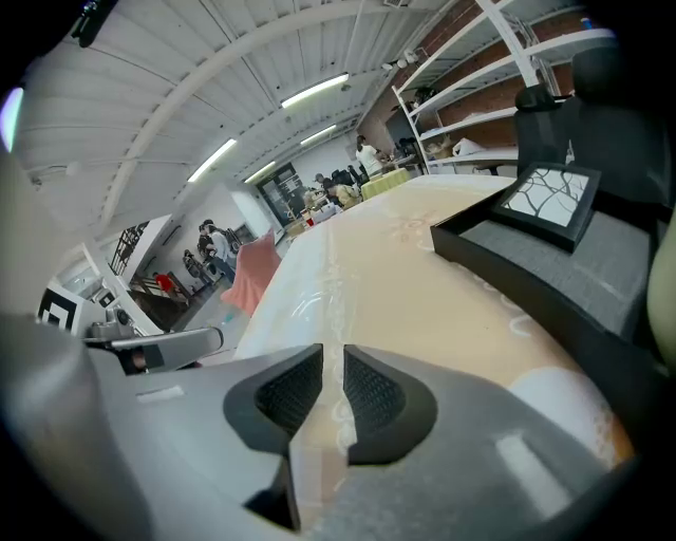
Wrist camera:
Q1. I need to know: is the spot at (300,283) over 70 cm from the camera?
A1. No

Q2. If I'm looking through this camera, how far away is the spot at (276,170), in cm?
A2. Roughly 481 cm.

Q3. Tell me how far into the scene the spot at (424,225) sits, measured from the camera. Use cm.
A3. Its depth is about 23 cm.

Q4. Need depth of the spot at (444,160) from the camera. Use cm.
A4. Its depth is about 177 cm.

